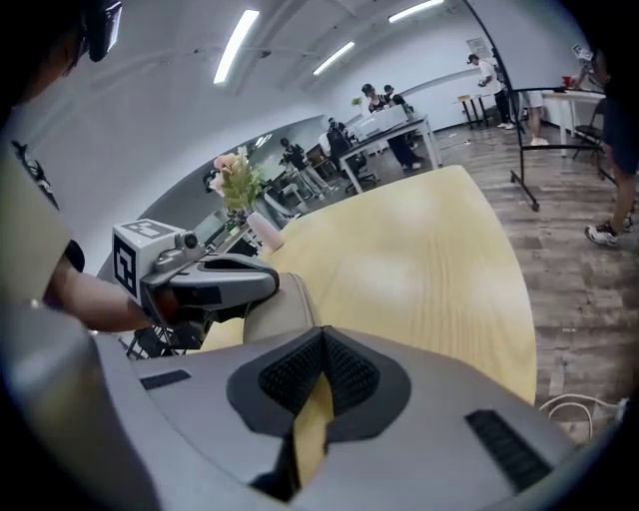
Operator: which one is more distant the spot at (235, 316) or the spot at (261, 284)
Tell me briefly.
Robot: I'd go with the spot at (235, 316).
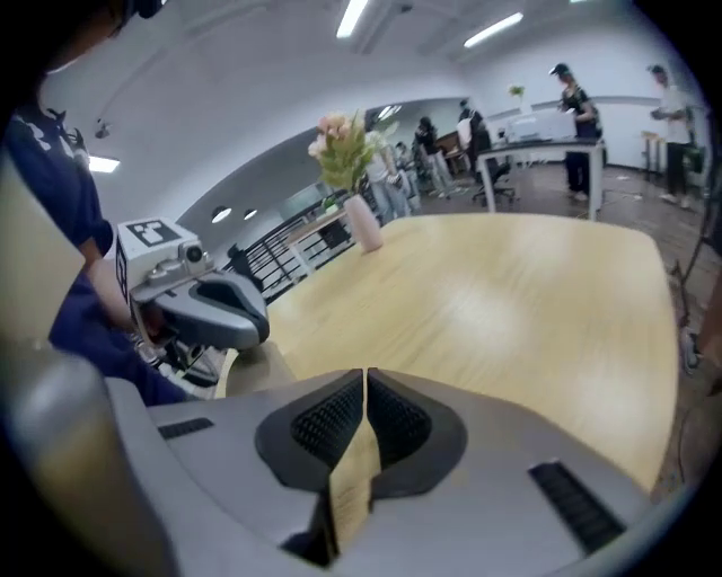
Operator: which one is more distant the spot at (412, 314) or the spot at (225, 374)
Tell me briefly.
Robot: I'd go with the spot at (225, 374).
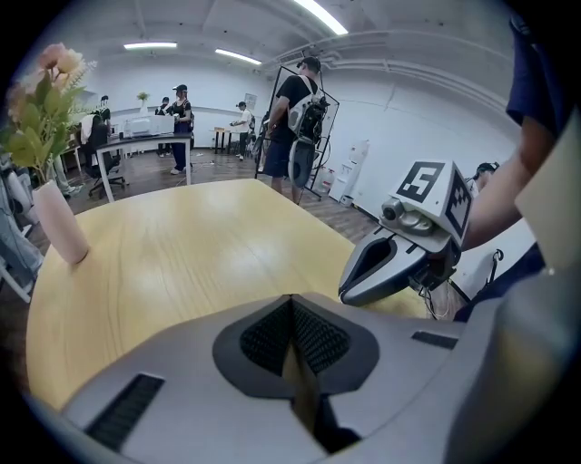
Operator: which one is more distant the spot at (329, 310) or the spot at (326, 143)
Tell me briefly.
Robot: I'd go with the spot at (326, 143).
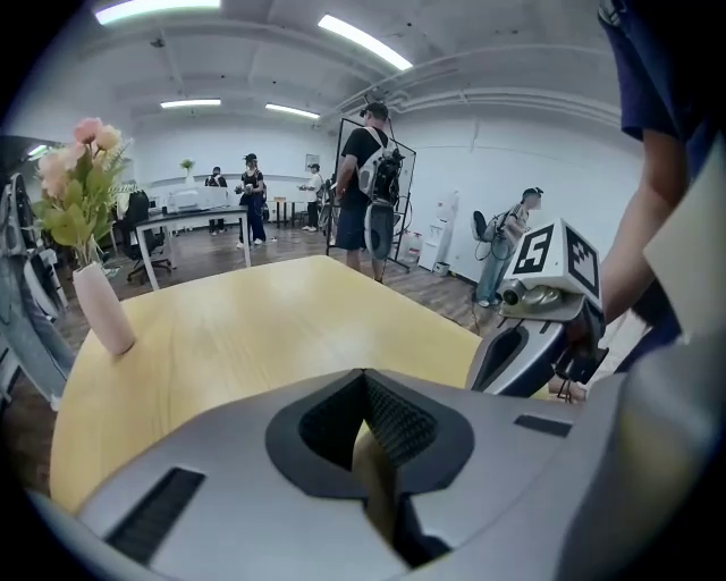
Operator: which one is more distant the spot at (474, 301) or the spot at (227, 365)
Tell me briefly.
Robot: I'd go with the spot at (474, 301).
